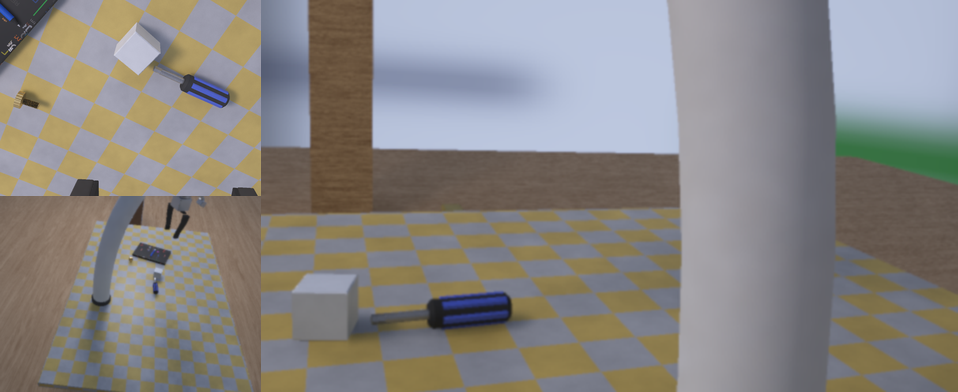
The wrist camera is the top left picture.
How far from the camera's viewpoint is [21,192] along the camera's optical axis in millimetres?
545

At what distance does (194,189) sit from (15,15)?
15.15 inches

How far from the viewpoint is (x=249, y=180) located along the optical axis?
50.3 cm

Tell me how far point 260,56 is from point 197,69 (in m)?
0.084

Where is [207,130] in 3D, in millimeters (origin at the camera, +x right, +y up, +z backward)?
(116, -49, -458)

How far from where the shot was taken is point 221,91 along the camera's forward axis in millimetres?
404

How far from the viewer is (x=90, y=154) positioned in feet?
1.621

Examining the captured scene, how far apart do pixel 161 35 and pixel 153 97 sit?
91 millimetres

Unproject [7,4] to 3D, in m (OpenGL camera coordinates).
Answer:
(-0.146, 0.111, -0.370)

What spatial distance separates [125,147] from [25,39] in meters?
0.215

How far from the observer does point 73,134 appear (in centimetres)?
47.5

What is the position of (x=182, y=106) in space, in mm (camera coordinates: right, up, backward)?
(75, -12, -439)

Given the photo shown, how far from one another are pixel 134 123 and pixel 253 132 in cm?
18.0

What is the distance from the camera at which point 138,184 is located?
0.521 m

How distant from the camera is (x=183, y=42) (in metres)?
0.392

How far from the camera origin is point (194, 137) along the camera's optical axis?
18.34 inches

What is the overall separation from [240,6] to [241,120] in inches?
6.62

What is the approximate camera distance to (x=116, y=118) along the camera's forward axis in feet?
1.496
